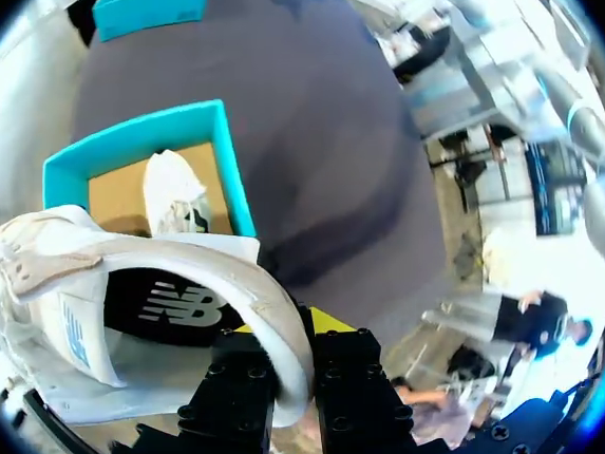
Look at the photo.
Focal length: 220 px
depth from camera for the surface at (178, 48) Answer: 0.341 meters
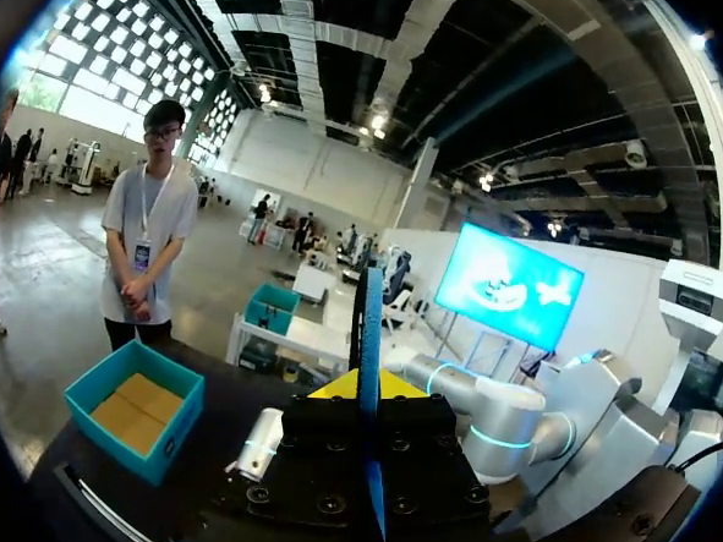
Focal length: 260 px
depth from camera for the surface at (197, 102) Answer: 5.456 meters
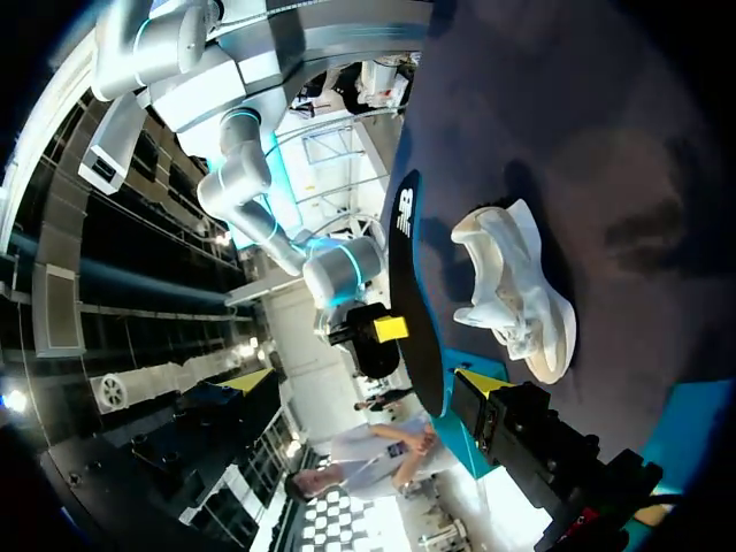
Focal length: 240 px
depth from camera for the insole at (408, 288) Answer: 0.229 meters
